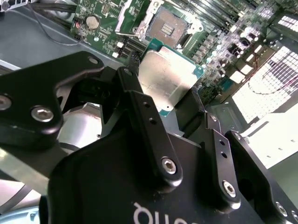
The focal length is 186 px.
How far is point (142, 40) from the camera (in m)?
0.318
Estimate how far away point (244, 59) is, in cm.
32.5
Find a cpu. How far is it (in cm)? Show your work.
Pixel: (167, 79)
Endpoints: (142, 56), (185, 94)
Size in pixels = √((185 - 142)² + (94 - 56)²) = 57 px
Actual size ≈ 4.6 cm
Distance from the camera = focal length × actual size / size in pixels = 186 × 4.6 / 57 = 15.0 cm
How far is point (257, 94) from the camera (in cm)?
28.9
